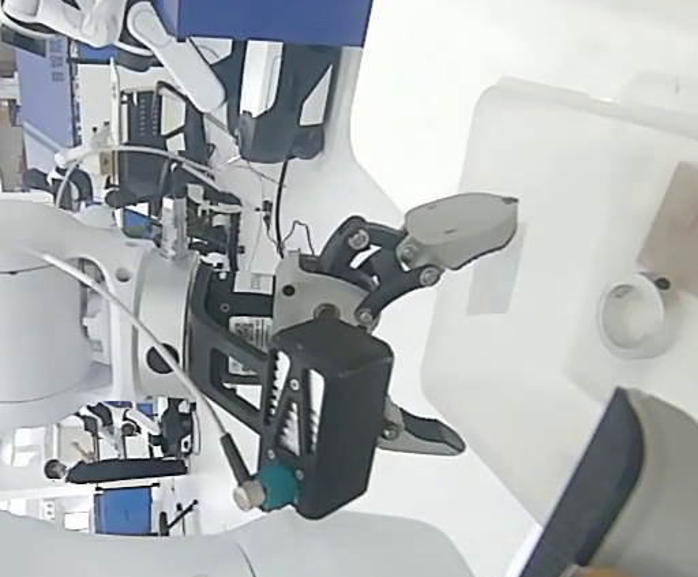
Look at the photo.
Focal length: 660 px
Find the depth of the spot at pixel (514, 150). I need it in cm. approx. 41.5 centimeters
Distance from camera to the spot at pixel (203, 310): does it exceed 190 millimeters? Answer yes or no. yes
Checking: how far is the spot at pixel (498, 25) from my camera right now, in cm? approx. 55.1 centimeters
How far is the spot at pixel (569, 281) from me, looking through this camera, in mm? approx. 467 millimeters
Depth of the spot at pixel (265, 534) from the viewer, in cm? approx. 50.2 centimeters
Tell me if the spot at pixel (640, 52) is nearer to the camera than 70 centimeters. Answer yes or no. yes
